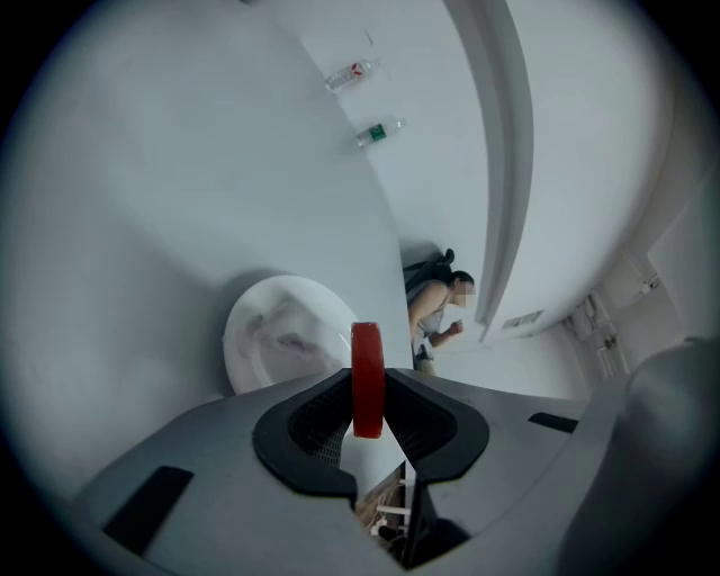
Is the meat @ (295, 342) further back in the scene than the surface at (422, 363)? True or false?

false

